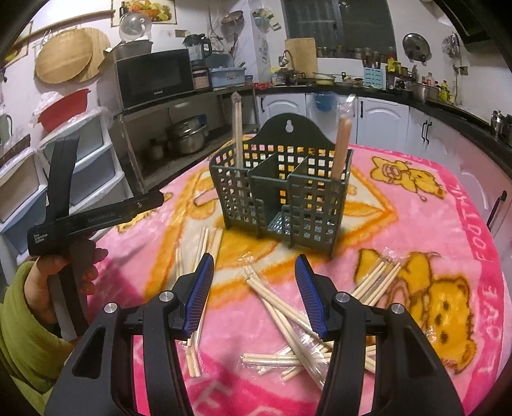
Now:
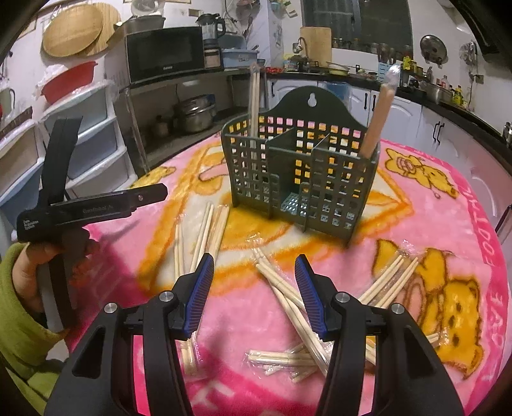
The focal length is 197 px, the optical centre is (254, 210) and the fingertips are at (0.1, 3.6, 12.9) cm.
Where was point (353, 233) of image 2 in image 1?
[334, 246]
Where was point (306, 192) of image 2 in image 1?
[287, 213]
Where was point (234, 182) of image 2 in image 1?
[224, 208]
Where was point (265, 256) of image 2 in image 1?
[255, 272]
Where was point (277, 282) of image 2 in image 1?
[266, 294]
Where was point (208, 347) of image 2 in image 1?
[209, 353]
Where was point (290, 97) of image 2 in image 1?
[269, 125]
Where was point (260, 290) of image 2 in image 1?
[252, 302]
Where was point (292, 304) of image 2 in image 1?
[279, 313]
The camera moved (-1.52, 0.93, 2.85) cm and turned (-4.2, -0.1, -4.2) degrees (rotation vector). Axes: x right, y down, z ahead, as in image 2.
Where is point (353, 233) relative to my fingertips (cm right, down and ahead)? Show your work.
Match in image 1: (334, 246)
Lens distortion: too large to triangulate
Estimated depth ≈ 20.0 cm
Right of the camera ≈ 11.1 cm
Down from the camera ≈ 2.6 cm
Offset = (right, down, depth) - fingertips = (11.1, 2.6, 20.0) - (0.1, 3.6, 12.9) = (11.0, -1.0, 7.1) cm
Between the fingers? no
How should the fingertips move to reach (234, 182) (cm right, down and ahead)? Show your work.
Match in image 1: (224, 208)
Lens distortion: small
Corrected for the turn = (224, 208) rotated by (4.2, 0.1, 4.2) degrees = (225, 191)
Parallax in x = 225 - 234 = -9 px, too small to triangulate
Estimated depth ≈ 26.6 cm
Right of the camera = (x - centre x) × depth / focal length = (234 - 254) × 26.6 / 197 = -2.7 cm
Down from the camera = (y - centre y) × depth / focal length = (182 - 210) × 26.6 / 197 = -3.8 cm
Offset = (right, down, depth) - fingertips = (-2.7, -3.8, 26.6) - (0.1, 3.6, 12.9) = (-2.8, -7.4, 13.7) cm
Between the fingers? no
